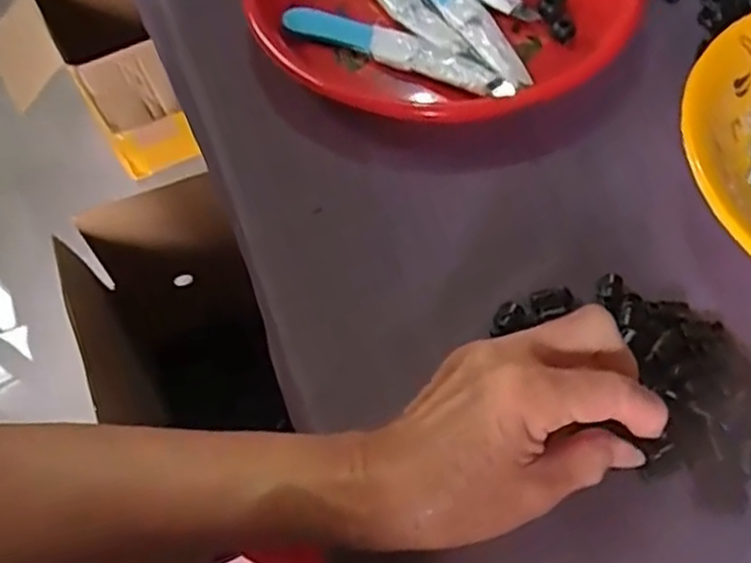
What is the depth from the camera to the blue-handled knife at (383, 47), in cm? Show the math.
Opposite edges: (282, 13), (515, 90)
Real size across the line of sight ~ 15.4 cm
Apparent size = sqrt((515 - 282)**2 + (90 - 13)**2) = 245 px
Focal length ~ 750 px
Depth = focal length * real size / apparent size = 750 * 15.4 / 245 = 47.1 cm
